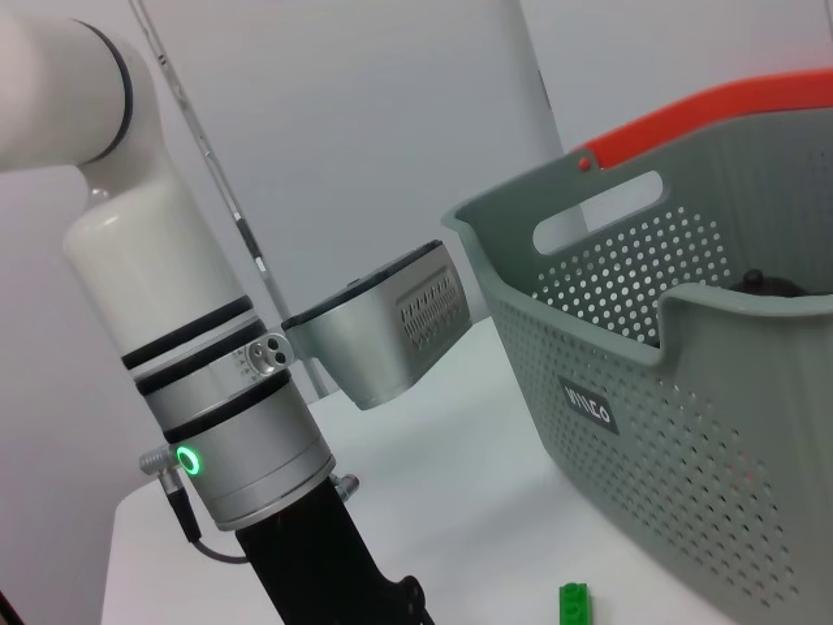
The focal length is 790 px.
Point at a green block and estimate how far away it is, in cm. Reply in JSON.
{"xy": [573, 606], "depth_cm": 43.0}
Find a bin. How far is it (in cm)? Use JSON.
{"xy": [677, 378], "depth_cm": 32.1}
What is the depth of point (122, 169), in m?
0.347
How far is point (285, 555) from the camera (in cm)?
35.3
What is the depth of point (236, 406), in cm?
34.0
